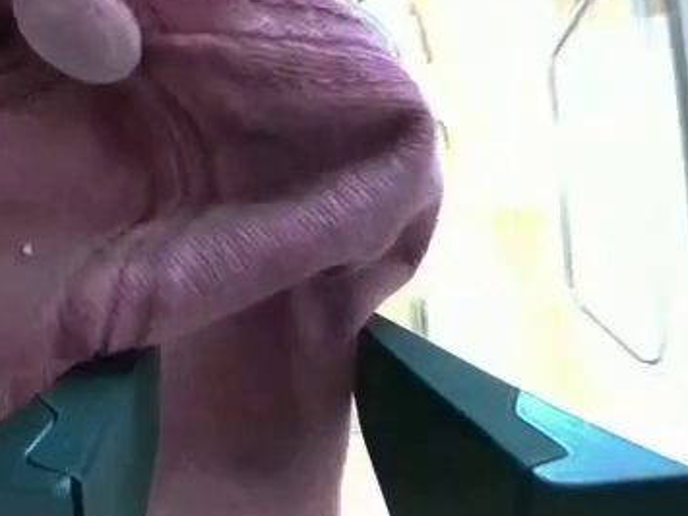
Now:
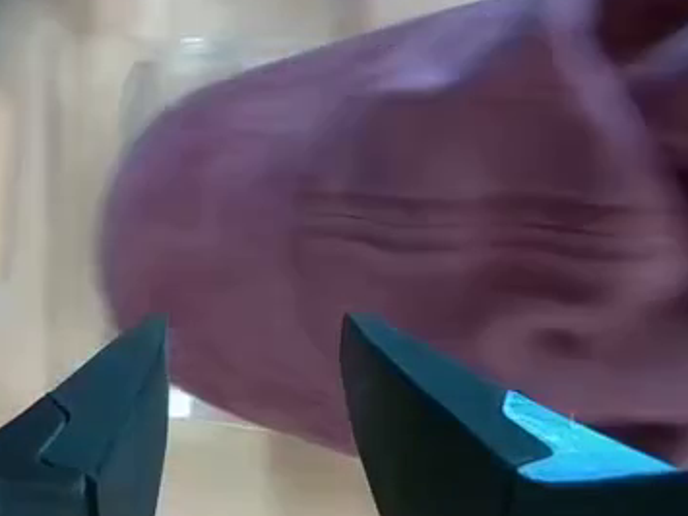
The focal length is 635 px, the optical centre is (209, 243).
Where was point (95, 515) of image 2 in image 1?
on the gripper
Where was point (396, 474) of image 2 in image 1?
on the gripper
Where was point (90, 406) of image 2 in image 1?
on the gripper
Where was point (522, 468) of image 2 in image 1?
on the gripper
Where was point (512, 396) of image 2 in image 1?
on the gripper
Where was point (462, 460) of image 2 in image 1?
on the gripper
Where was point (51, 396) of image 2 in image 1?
on the gripper
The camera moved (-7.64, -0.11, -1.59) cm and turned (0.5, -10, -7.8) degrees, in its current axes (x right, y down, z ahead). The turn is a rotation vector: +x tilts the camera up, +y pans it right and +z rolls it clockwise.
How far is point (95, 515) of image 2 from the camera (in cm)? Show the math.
Match in image 1: it moves with the camera, so can't triangulate
Estimated depth ≈ 6.2 cm
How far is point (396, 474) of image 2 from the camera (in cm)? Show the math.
Match in image 1: it moves with the camera, so can't triangulate
Estimated depth ≈ 8.4 cm
